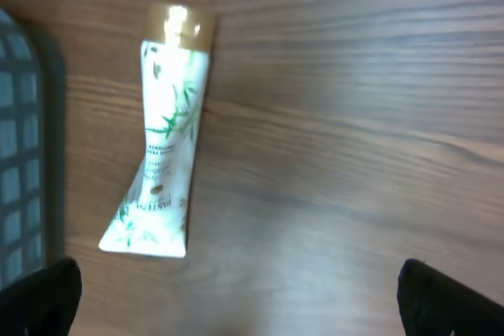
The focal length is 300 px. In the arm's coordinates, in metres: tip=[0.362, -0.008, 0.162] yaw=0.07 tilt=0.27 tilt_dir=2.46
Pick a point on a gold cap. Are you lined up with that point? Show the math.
Gold cap: pixel (179, 27)
Spot straight below the gripper: (274, 157)
Offset right in the picture ≈ -0.061 m
Offset up in the picture ≈ 0.092 m
Picture right, in the arm's axes = (cos(yaw), sin(yaw)) = (cos(0.07), sin(0.07)) = (0.998, 0.070)
Picture up, in the arm's axes = (-sin(yaw), cos(yaw)) = (-0.070, 0.998)
Move = offset right × picture right + offset up × picture up = -0.061 × (0.998, 0.070) + 0.092 × (-0.070, 0.998) = (-0.067, 0.088) m
Goal = tip + move = (0.362, -0.008) + (-0.067, 0.088) = (0.295, 0.080) m
Length of the move = √((-0.067)² + 0.088²) = 0.111 m
Lined up (within 0.02 m)? 0.111 ≥ 0.02, so no
